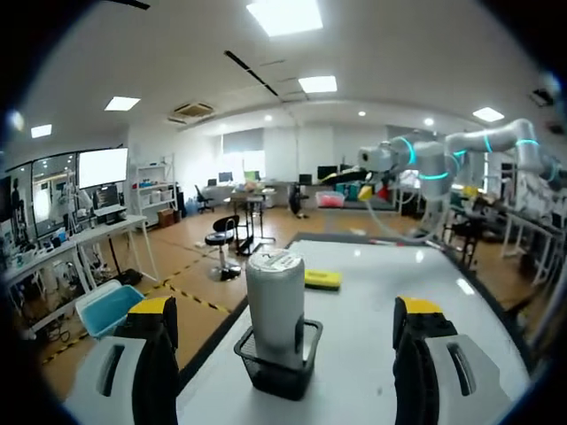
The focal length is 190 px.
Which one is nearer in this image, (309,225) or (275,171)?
(309,225)

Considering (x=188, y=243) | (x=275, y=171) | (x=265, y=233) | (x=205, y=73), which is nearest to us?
(x=205, y=73)

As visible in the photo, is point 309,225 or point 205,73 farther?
point 309,225

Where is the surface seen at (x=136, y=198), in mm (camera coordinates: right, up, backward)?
(-3419, 460, -3219)

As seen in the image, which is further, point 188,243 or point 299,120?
point 299,120

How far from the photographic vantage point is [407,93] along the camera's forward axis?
92.25 inches

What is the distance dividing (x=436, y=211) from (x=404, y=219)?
2.13 meters

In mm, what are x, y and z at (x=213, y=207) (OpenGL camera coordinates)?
(-2158, 329, -5110)

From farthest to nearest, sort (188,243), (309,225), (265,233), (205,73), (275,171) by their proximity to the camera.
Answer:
(275,171)
(309,225)
(265,233)
(188,243)
(205,73)

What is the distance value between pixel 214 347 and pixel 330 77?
3316mm

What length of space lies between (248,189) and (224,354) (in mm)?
2120

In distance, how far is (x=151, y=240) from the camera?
9.147 feet

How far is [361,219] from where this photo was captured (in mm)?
3443

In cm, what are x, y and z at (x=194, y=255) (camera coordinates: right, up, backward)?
(-129.6, -50.5, -234.4)

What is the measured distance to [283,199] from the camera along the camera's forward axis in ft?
16.83

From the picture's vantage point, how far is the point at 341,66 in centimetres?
197.4

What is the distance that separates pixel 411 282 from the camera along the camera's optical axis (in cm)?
40.1

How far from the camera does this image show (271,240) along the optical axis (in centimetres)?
298.8

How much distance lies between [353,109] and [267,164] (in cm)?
263.3

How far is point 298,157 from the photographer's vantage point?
4.68 m

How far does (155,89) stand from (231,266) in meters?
3.03

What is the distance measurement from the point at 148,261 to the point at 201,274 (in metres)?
0.97

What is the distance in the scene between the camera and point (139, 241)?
271.0 centimetres
